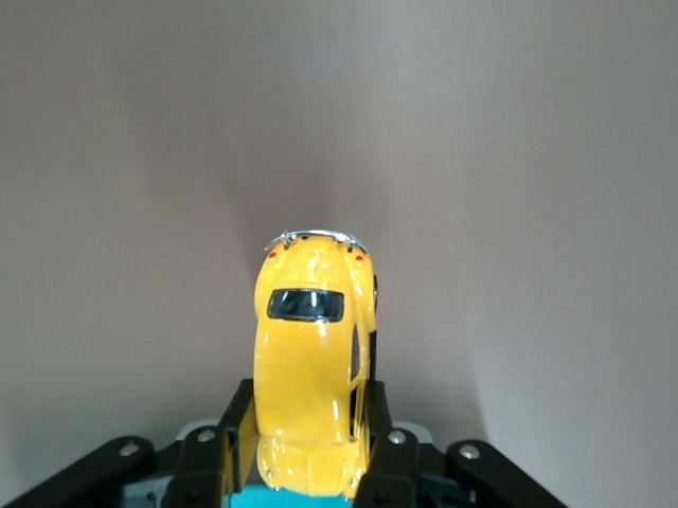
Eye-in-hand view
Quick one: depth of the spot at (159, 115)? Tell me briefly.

About 252 millimeters.

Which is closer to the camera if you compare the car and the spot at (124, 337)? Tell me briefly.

The car is closer.

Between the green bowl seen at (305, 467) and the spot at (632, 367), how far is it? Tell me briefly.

This image doesn't seem to have a green bowl in it.

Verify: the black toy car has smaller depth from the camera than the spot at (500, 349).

The camera can't see the black toy car from here.

